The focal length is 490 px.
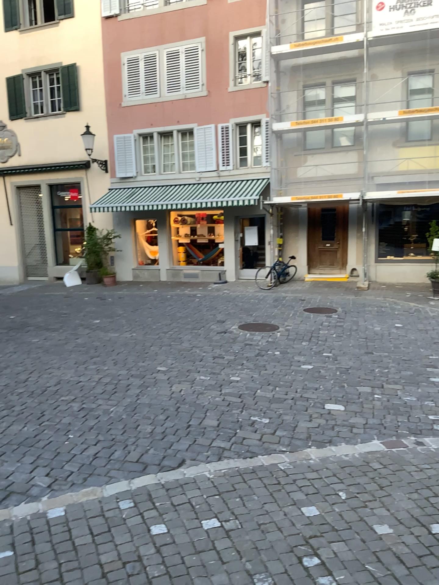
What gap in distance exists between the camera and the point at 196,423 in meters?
4.72

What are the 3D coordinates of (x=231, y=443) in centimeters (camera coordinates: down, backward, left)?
(139, -430, -11)

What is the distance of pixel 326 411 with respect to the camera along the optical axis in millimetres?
4973

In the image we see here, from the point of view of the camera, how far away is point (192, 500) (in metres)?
3.40

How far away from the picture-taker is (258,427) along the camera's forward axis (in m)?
4.62

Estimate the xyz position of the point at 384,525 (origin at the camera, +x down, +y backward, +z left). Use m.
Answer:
(1.50, -3.06, -1.04)

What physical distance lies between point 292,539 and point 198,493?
0.81 m

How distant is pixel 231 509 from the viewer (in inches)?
129

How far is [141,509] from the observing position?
3299 millimetres

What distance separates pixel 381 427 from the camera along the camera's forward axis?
458 centimetres

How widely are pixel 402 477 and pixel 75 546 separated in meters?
2.36

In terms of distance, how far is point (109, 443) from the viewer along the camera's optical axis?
429 centimetres

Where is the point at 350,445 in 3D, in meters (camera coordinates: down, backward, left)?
(1.38, -4.23, -1.14)

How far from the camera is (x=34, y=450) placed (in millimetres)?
4160
